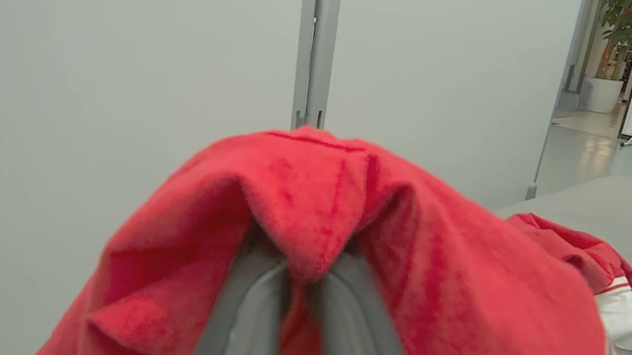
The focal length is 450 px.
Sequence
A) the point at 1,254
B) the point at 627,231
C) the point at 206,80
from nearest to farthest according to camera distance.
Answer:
1. the point at 1,254
2. the point at 206,80
3. the point at 627,231

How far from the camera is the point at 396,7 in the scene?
861 millimetres

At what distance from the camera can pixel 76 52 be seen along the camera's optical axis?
52.5cm

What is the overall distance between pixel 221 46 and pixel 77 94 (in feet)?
0.712

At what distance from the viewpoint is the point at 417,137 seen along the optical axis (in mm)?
1034

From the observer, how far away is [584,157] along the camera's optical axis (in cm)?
342.8

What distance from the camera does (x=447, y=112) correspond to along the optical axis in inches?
42.44

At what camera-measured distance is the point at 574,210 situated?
0.856 meters

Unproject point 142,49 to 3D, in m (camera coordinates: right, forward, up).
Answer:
(-0.232, 0.577, 0.174)

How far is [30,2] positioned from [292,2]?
383mm

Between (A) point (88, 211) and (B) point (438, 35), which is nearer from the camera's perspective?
(A) point (88, 211)

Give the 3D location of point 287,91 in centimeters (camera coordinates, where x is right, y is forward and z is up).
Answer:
(-4.7, 75.9, 14.9)

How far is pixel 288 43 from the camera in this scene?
0.730 meters

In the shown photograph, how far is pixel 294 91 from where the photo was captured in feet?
2.521

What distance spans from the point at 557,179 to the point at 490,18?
82.33 inches

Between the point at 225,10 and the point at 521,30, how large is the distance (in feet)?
2.837

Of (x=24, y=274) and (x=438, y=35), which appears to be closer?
(x=24, y=274)

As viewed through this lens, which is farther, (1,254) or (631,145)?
(631,145)

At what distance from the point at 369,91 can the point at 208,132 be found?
0.358 meters

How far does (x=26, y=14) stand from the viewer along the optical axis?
1.563 ft

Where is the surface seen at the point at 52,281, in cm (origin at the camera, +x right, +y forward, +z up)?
(-36.8, 59.6, -14.6)

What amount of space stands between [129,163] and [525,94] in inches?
43.93

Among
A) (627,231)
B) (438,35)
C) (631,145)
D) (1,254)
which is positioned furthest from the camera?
(631,145)
